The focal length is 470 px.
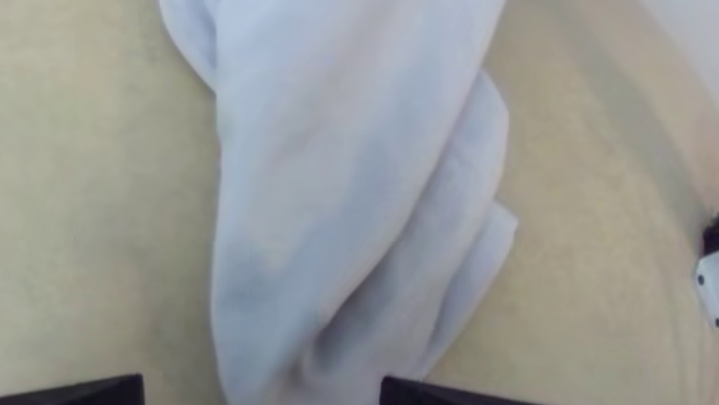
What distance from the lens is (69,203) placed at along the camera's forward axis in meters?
0.15

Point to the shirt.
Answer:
(348,165)

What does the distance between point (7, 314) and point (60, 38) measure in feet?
0.42

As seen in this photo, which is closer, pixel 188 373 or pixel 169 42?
pixel 188 373

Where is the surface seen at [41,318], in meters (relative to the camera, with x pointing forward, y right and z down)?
(0.129, -0.108, 0.038)

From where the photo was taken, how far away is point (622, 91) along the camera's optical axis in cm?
32.5

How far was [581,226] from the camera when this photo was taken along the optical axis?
0.792ft

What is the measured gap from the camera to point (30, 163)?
0.484 ft

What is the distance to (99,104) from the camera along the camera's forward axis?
0.17m

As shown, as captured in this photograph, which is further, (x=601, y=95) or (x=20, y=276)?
(x=601, y=95)

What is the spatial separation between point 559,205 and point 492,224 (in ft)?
0.22

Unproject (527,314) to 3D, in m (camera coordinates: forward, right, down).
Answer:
(0.204, 0.080, 0.049)

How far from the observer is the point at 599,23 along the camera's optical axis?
361mm

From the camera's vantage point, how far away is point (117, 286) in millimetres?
144

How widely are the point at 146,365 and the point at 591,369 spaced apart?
0.21m

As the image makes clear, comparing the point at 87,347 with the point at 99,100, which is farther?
the point at 99,100

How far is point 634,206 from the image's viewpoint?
0.27 meters

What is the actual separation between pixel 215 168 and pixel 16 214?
8.0 centimetres
